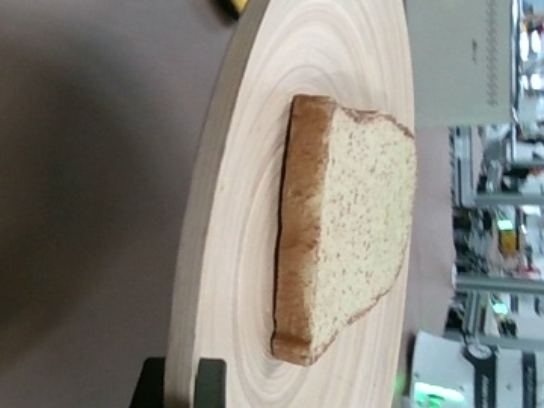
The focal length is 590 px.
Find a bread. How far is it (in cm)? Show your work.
Pixel: (343, 227)
Edges: (333, 341), (354, 110)
Size in pixels = √((354 - 333)² + (341 - 110)²) = 232 px
Physical size ≈ 10.6 cm
Distance from the camera = focal length × physical size / size in pixels = 590 × 10.6 / 232 = 27.0 cm
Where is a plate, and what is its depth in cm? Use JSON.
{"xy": [321, 20], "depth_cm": 23.9}
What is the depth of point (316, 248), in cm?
24.0
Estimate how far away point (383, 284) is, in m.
0.334
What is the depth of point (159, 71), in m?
0.346
